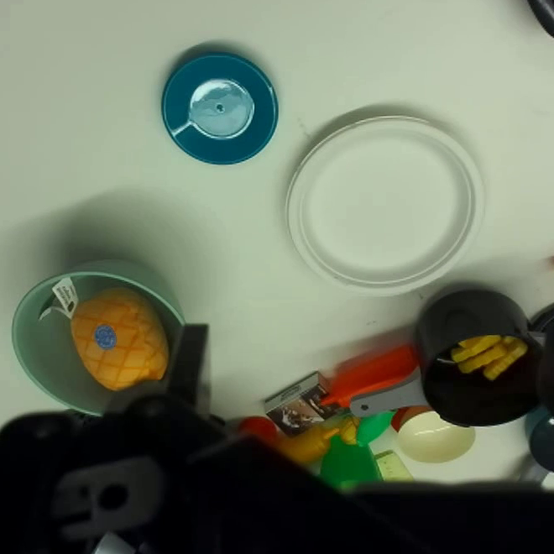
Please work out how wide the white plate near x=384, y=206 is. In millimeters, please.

174 mm

